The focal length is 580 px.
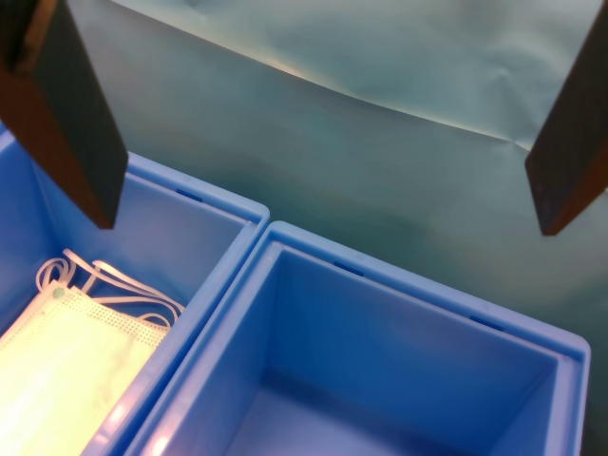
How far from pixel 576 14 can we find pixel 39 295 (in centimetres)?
34.7

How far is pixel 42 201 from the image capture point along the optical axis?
13.57 inches

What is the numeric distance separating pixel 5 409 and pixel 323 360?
17.1 cm

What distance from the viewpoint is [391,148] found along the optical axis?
399 millimetres

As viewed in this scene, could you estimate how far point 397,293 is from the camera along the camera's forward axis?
26.6 cm

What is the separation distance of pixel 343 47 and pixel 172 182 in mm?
146

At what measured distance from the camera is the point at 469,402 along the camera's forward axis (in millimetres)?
297

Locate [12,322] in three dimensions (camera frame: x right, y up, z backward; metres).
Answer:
(-0.176, -0.058, -0.355)

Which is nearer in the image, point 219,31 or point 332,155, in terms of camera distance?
point 219,31

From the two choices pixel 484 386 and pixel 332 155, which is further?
pixel 332 155

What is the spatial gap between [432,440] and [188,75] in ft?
0.963

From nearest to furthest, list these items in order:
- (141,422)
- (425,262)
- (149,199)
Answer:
(141,422) → (149,199) → (425,262)

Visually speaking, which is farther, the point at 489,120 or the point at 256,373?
the point at 489,120

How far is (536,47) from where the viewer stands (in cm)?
33.3

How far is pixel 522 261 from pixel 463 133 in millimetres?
108

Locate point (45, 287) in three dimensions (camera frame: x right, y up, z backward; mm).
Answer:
(-161, -38, -365)

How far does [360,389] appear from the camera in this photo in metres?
0.332

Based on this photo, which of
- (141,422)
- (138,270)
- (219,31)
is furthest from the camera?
(219,31)

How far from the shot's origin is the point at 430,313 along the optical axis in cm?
26.3

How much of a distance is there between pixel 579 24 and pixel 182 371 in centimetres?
27.2

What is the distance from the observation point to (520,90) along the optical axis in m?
0.348

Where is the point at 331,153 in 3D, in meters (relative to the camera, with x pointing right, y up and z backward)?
(0.018, 0.053, -0.421)

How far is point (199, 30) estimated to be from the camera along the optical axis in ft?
1.307
